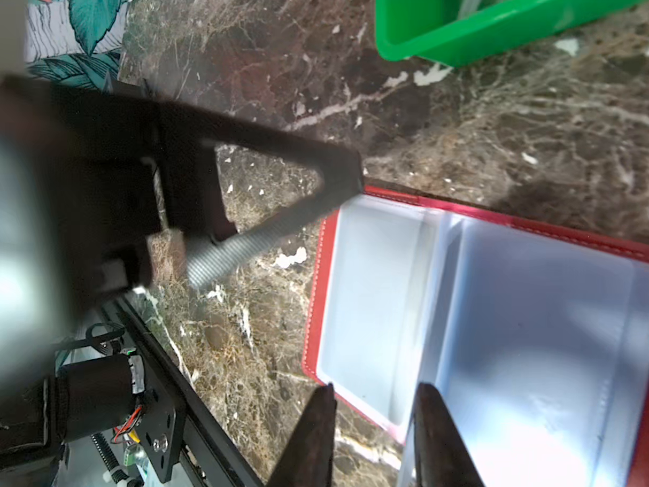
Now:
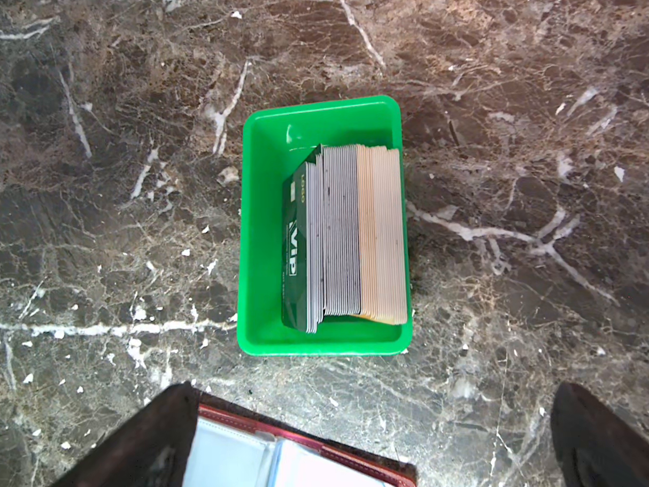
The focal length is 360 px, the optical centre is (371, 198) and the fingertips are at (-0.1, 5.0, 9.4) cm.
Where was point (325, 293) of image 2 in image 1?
out of view
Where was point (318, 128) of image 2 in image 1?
out of view
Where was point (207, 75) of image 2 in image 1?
out of view
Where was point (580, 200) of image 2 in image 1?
out of view
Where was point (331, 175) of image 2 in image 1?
out of view
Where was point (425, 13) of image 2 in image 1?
out of view
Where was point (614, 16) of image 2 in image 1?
out of view
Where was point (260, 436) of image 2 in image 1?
[423, 208]
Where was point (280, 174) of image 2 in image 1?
out of view
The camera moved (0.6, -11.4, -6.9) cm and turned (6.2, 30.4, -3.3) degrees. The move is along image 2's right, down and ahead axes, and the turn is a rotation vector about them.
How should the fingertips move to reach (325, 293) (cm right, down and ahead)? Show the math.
Match in image 1: out of view, so can't triangulate
Depth by eye ≈ 18.7 cm
Right of the camera ≈ -2.4 cm
Down from the camera ≈ 4.6 cm
From the fingertips = (right, down, depth) - fingertips = (-2.4, 4.6, 18.7) - (-0.1, 5.0, 9.4) = (-2.3, -0.4, 9.3) cm
If I closed now, would that point be between the fingertips? no
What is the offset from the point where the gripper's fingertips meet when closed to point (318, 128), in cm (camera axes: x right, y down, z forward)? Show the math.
Match in image 1: out of view, so can't triangulate
Depth by eye ≈ 22.7 cm
Right of the camera ≈ -3.3 cm
Down from the camera ≈ -4.1 cm
From the fingertips = (right, down, depth) - fingertips = (-3.3, -4.1, 22.7) - (-0.1, 5.0, 9.4) = (-3.2, -9.1, 13.3) cm
If I closed now, would that point be between the fingertips? no
